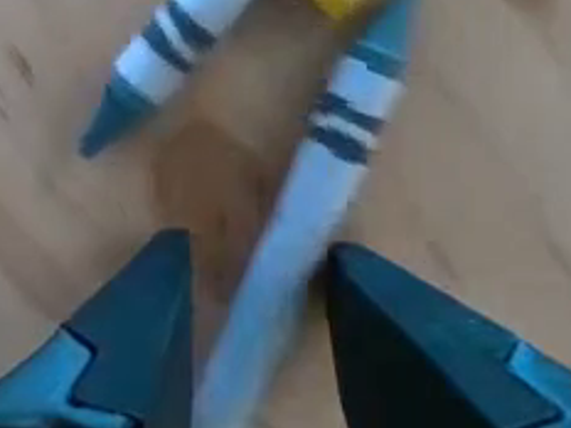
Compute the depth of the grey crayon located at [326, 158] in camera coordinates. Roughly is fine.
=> Depth: 0.10 meters.
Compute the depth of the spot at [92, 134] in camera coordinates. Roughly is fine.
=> Depth: 0.10 meters.
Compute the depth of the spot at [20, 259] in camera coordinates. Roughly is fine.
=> Depth: 0.11 meters.
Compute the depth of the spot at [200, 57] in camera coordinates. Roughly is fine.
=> Depth: 0.10 meters.
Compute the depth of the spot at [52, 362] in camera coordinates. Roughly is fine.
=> Depth: 0.07 meters.
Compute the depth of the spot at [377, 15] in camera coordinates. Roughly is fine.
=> Depth: 0.10 meters.
